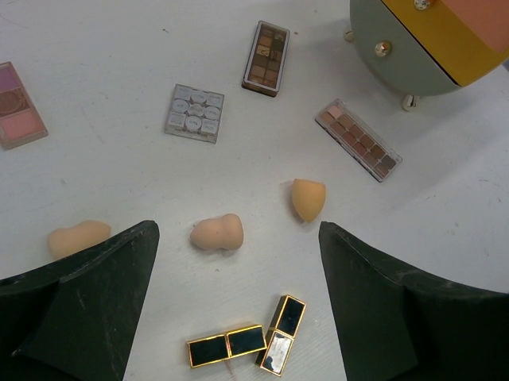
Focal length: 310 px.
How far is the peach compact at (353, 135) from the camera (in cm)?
44.3
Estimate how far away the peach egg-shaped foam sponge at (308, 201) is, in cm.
36.3
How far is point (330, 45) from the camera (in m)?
0.51
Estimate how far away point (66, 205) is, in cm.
32.9
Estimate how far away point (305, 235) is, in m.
0.38
